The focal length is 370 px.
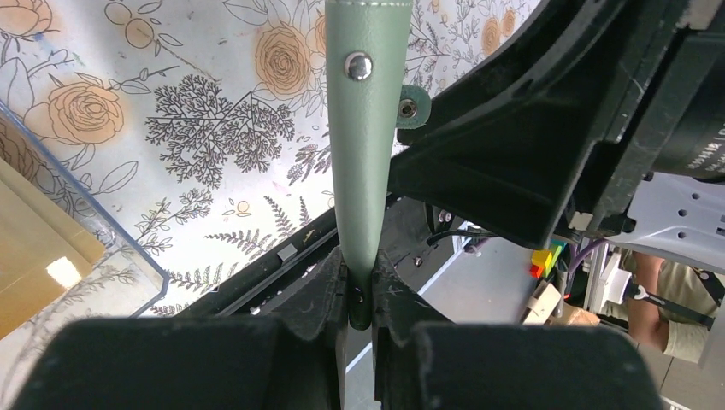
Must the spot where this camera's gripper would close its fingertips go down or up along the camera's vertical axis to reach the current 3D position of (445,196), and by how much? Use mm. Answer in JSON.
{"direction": "up", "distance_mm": 24}

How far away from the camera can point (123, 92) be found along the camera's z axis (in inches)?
6.55

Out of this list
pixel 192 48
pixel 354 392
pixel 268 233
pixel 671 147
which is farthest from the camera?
pixel 354 392

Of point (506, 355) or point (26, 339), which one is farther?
point (26, 339)

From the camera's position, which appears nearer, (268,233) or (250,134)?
(250,134)

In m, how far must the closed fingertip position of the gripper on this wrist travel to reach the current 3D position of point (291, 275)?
0.13

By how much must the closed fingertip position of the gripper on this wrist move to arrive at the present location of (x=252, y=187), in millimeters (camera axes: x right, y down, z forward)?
(-67, -32, 77)

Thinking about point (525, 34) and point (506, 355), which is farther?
point (525, 34)

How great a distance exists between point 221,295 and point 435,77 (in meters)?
0.26

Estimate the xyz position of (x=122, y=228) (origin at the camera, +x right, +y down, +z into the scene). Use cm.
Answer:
(-11.9, 1.0, 18.0)

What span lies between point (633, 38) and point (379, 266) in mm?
97

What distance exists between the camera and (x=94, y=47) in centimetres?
15.5

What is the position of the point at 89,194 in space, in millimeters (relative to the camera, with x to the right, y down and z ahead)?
(-126, -7, 166)

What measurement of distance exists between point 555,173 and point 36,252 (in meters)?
0.21

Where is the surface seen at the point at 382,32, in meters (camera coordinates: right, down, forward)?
(0.003, -0.032, 0.066)

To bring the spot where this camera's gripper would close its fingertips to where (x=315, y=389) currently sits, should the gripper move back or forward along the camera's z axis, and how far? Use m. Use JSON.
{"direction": "back", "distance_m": 0.094}

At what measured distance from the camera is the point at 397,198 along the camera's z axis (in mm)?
336

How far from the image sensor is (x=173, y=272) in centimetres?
20.4

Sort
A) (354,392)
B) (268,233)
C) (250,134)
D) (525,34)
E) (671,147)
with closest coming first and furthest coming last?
1. (671,147)
2. (525,34)
3. (250,134)
4. (268,233)
5. (354,392)

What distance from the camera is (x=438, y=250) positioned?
0.41m

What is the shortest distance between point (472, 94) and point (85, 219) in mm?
188

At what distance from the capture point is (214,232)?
8.49 inches

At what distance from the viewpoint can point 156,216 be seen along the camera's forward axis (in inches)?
7.48

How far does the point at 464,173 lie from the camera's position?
0.517 ft

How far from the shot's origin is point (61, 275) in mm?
154

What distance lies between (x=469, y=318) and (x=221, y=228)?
1.354 feet

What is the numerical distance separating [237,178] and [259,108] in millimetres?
43
